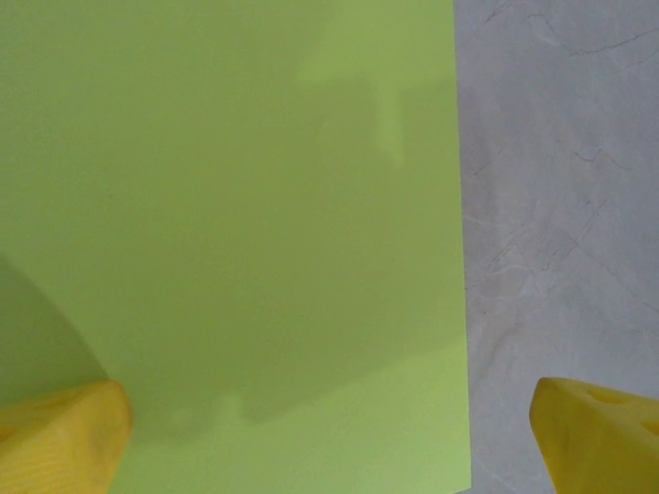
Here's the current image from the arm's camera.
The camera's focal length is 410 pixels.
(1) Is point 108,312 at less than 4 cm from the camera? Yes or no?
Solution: No.
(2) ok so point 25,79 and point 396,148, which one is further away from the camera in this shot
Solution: Point 396,148.
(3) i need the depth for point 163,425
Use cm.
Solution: Around 9.6 cm.
